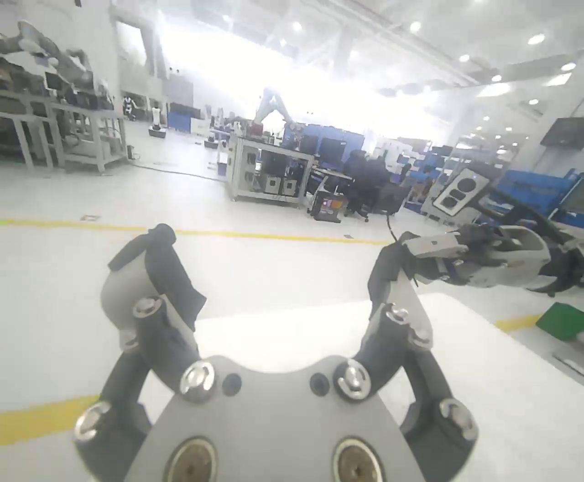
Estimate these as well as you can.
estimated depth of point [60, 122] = 264.5 centimetres.
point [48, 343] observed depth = 93.0 centimetres.
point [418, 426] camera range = 6.6 centimetres.
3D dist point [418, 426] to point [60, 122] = 419.0 centimetres.
